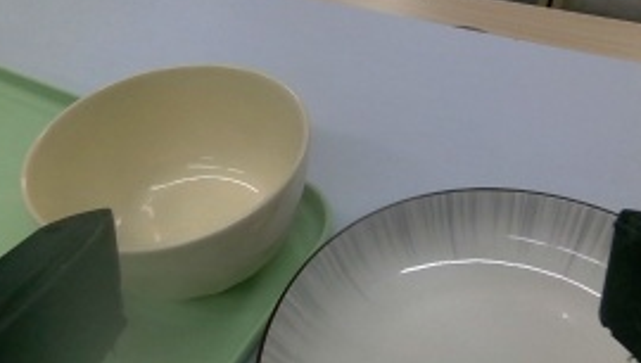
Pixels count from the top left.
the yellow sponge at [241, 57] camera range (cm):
Not found
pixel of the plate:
[476, 361]
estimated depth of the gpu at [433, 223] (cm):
Not in the image
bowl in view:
Yes
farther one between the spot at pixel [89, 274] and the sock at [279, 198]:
Not in frame
